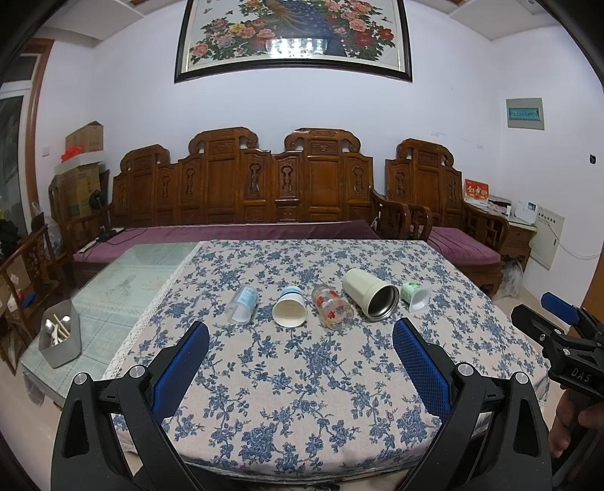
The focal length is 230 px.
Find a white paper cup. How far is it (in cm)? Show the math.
Location: (288, 311)
Edge pixels: (272, 309), (305, 304)
Span in pixels = sqrt((305 - 272)^2 + (309 - 304)^2) = 33 px
True span ≈ 6.8 cm
Depth = focal length * true span / span in pixels = 230 * 6.8 / 33 = 47.4 cm
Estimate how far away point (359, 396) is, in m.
0.32
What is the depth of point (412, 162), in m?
1.48
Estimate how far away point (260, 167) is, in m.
1.49
